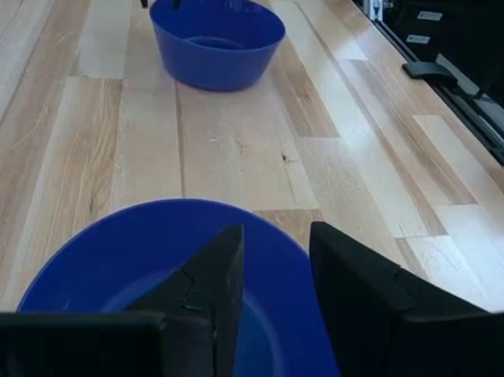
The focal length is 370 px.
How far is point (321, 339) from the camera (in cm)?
14.9
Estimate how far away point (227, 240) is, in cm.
9.1
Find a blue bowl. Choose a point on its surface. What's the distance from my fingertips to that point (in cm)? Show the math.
Where the fingertips would meet: pixel (280, 241), depth ~ 11.0 cm
Blue bowl: pixel (219, 34), depth ~ 37.8 cm
Ahead = object depth - fingertip depth = 37.8 - 11.0 = 26.8 cm
Right of the fingertips ~ -3.8 cm
Down from the fingertips ~ -16.7 cm
Distance = sqrt(ahead**2 + right**2 + down**2) = sqrt(26.8**2 + (-3.8)**2 + (-16.7)**2) = 31.8 cm
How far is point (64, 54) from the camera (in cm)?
32.8
